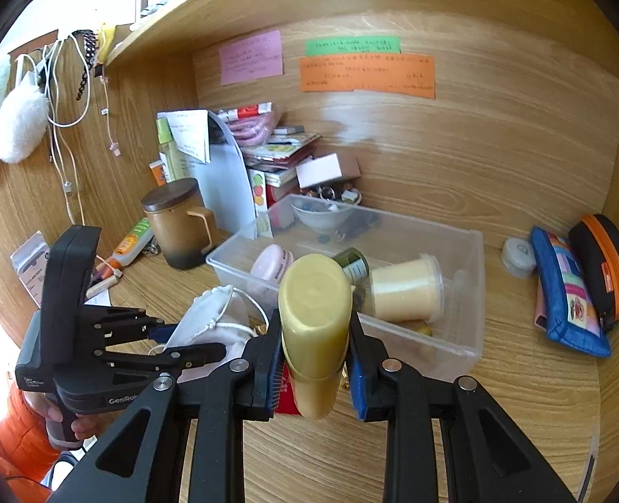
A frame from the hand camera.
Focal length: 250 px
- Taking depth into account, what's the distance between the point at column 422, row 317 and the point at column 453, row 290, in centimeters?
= 10
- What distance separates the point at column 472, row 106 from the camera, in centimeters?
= 24
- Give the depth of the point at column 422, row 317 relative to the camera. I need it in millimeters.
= 208
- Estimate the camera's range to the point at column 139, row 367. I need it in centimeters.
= 13
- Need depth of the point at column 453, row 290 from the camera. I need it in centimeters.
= 27
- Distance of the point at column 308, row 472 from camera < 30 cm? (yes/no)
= yes
